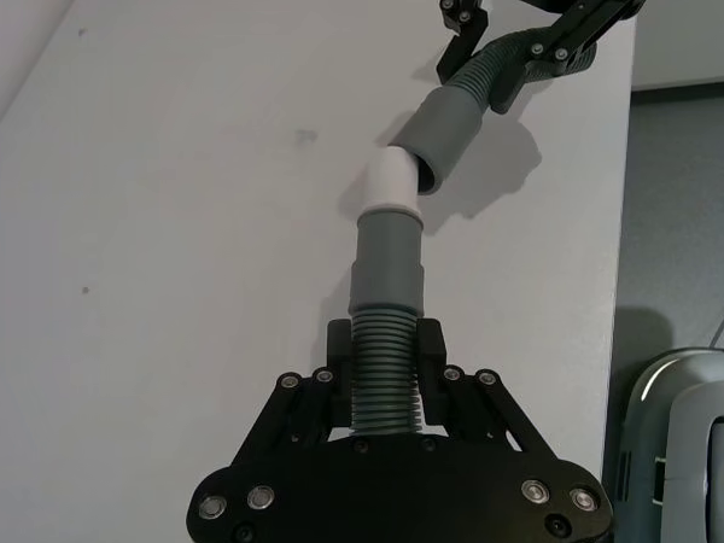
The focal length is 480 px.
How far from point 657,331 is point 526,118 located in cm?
108.6

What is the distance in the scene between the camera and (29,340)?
1.026ft

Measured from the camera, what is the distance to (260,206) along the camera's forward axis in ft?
1.133

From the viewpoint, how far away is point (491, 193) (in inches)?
11.80

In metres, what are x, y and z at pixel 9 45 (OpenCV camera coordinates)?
(-0.344, -0.220, 0.466)

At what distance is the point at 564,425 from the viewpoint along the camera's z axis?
23.3 centimetres

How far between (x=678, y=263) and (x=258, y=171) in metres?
1.265

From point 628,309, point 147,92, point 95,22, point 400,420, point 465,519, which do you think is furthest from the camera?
point 628,309

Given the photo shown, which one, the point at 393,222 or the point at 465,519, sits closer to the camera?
the point at 465,519

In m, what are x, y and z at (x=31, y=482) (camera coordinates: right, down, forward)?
(-0.188, 0.120, 0.268)

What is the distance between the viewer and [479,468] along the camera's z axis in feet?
0.358

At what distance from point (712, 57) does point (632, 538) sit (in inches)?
47.91

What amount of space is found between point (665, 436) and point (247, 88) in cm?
109.0

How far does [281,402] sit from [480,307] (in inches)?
6.23

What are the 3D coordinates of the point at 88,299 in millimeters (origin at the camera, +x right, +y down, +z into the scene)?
(-186, 19, 323)

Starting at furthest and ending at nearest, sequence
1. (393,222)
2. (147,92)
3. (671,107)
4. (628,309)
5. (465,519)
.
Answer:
1. (671,107)
2. (628,309)
3. (147,92)
4. (393,222)
5. (465,519)

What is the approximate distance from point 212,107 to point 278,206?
12.9 cm

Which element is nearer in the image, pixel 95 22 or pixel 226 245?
pixel 226 245

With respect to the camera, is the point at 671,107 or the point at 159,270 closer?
the point at 159,270

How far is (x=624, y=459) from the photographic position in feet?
3.386

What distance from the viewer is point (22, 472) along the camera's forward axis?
0.271m

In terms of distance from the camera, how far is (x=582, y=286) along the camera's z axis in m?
0.264

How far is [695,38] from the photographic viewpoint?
3.944ft
